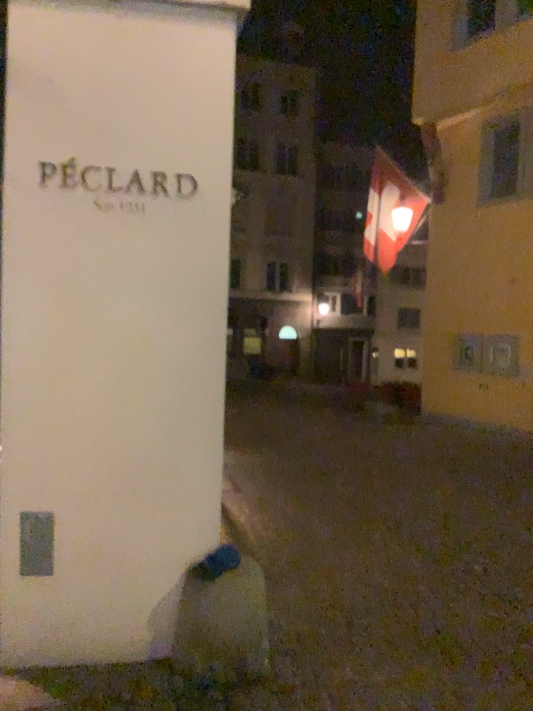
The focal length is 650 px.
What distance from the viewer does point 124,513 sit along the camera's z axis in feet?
9.93

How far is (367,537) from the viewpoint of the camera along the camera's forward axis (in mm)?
4786

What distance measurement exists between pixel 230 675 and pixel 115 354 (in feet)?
5.05

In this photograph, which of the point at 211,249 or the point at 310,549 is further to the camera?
the point at 310,549

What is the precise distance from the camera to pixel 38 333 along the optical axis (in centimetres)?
292

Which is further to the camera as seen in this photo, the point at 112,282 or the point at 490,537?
the point at 490,537

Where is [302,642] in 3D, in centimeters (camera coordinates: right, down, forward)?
(18, 146, 329)

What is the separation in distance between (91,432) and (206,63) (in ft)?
5.82

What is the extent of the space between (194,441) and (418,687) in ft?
5.00

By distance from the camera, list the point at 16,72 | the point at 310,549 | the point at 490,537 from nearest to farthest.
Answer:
1. the point at 16,72
2. the point at 310,549
3. the point at 490,537

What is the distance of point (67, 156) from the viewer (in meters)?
2.89

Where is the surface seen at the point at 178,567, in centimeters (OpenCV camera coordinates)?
(-42, 101, 308)

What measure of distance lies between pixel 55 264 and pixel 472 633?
9.55 ft

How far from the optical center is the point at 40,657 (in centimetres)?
301

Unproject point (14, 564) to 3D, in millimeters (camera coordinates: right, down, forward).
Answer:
(-1155, 955, 2965)

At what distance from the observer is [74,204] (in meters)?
2.91

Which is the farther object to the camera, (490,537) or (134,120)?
(490,537)

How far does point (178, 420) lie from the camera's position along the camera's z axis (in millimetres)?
3030

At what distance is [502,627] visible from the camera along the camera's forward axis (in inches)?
143

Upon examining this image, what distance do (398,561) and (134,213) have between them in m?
2.93

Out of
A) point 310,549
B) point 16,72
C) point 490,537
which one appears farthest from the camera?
point 490,537

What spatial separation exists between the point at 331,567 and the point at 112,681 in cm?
176

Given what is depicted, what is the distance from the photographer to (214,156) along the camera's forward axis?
2984mm
